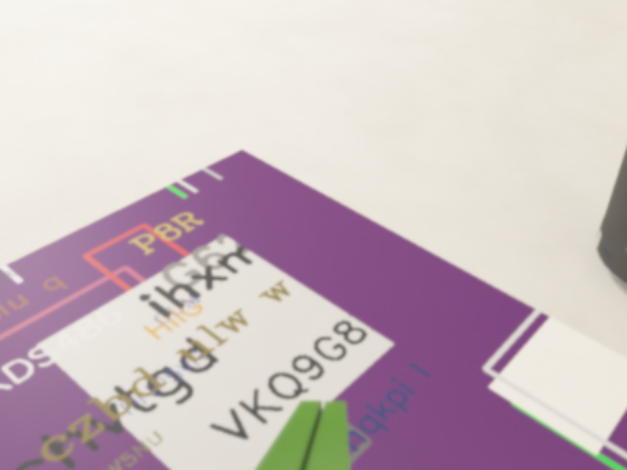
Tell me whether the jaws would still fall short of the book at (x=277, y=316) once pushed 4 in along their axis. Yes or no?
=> No
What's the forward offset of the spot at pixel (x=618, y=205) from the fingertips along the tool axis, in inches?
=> 5.0 in
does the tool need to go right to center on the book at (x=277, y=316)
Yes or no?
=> No
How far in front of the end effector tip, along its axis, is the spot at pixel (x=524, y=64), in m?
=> 0.299 m
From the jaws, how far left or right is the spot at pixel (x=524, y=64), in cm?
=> Right by 9.2 cm
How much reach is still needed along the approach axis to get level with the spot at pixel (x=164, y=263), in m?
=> 0.074 m
